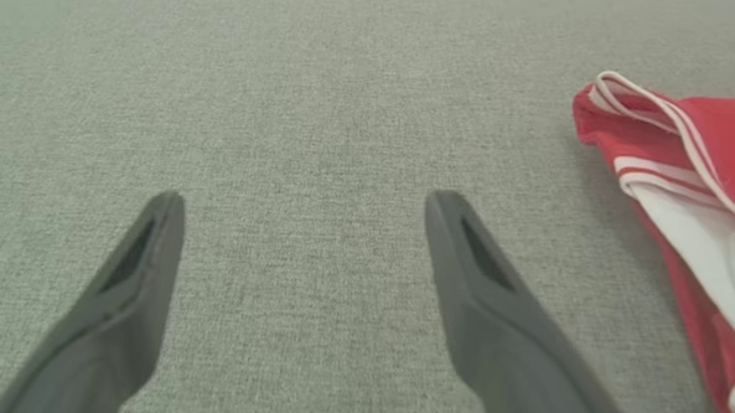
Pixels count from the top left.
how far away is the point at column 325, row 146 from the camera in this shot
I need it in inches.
10.9 in from the camera.
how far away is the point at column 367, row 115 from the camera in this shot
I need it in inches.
11.6 in from the camera.
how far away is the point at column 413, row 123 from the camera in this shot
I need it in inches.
11.5 in from the camera.
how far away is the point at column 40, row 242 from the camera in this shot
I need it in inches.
9.1 in from the camera.
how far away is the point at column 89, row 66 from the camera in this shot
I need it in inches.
13.3 in from the camera.
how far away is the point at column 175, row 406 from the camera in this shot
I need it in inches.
7.4 in from the camera.
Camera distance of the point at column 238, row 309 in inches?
That's 8.4 in.
